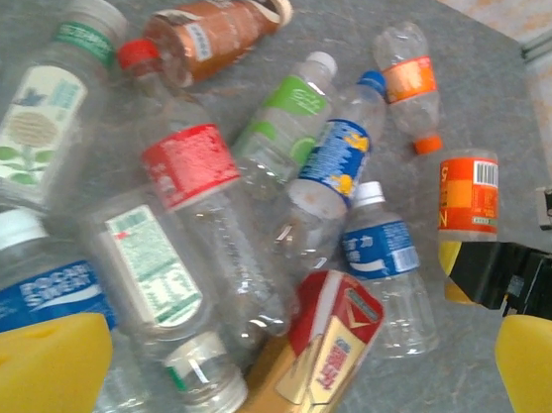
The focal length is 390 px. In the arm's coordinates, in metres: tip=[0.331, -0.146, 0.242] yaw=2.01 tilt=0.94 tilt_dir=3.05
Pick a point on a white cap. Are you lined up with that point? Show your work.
White cap: at (12, 227)
Going straight down, the gripper lands at: (137, 324)
Gap right in the picture ≈ -0.072 m
Gap up in the picture ≈ 0.053 m
Picture right, in the arm's axes = (cos(yaw), sin(yaw)) = (cos(2.01), sin(2.01)) = (-0.425, 0.905)
Picture up, in the arm's axes = (-sin(yaw), cos(yaw)) = (-0.905, -0.425)
Move = gap right × picture right + gap up × picture up = -0.072 × (-0.425, 0.905) + 0.053 × (-0.905, -0.425) = (-0.017, -0.088) m
New position = tip + move = (0.331, -0.146) + (-0.017, -0.088) = (0.314, -0.234) m
Distance to move = √((-0.017)² + (-0.088)²) = 0.090 m
Lined up (within 0.02 m)? 0.090 ≥ 0.02, so no
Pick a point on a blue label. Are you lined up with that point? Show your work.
Blue label: at (380, 252)
Going straight down, the gripper lands at: (137, 324)
Gap right in the picture ≈ 0.197 m
Gap up in the picture ≈ 0.059 m
Picture right, in the arm's axes = (cos(yaw), sin(yaw)) = (cos(2.01), sin(2.01)) = (-0.425, 0.905)
Picture up, in the arm's axes = (-sin(yaw), cos(yaw)) = (-0.905, -0.425)
Move = gap right × picture right + gap up × picture up = 0.197 × (-0.425, 0.905) + 0.059 × (-0.905, -0.425) = (-0.137, 0.153) m
New position = tip + move = (0.331, -0.146) + (-0.137, 0.153) = (0.194, 0.007) m
Distance to move = √((-0.137)² + 0.153²) = 0.205 m
Lined up (within 0.02 m)? 0.205 ≥ 0.02, so no
